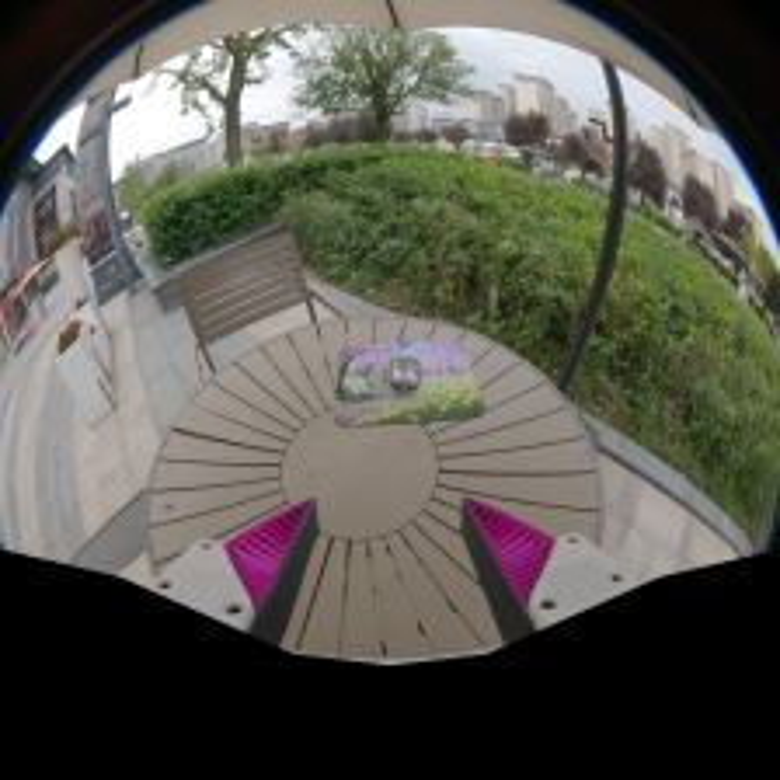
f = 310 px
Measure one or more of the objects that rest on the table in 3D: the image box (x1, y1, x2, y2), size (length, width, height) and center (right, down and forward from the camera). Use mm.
colorful floral mouse pad: [334, 341, 484, 425]; [270, 205, 29]; [34, -31, 587] mm

